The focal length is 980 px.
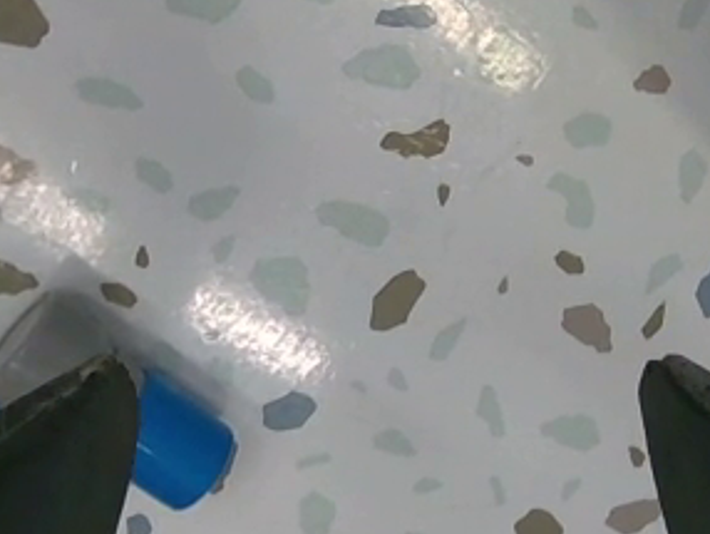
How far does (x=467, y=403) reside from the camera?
0.987ft

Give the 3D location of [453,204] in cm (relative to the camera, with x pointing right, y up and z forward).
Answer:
(2.8, 1.8, 28.0)

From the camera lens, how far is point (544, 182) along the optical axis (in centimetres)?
28.2

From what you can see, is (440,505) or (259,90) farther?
(440,505)

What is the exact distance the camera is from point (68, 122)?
25.5 cm

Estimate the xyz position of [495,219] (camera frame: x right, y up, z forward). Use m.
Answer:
(0.041, 0.014, 0.283)

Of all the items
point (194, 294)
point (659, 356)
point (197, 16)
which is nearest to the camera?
point (197, 16)

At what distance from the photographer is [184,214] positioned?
10.54 inches

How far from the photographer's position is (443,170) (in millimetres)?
276

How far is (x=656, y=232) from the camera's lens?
29.3 cm

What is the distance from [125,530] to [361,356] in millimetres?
88

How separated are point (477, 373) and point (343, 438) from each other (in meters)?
0.04

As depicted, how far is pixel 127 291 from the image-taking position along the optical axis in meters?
0.27

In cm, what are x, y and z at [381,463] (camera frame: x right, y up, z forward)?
(0.8, -6.0, 30.2)

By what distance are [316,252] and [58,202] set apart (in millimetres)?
71

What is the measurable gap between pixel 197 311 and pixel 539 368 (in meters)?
0.11

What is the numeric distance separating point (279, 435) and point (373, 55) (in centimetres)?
11.5

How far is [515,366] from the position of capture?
0.983 ft

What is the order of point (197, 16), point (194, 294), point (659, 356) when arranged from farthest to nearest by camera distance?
point (659, 356) > point (194, 294) > point (197, 16)

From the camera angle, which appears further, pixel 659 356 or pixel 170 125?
pixel 659 356

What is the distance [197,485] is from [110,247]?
6.8 centimetres

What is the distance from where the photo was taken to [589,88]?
10.84 inches

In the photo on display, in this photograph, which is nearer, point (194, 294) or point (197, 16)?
point (197, 16)
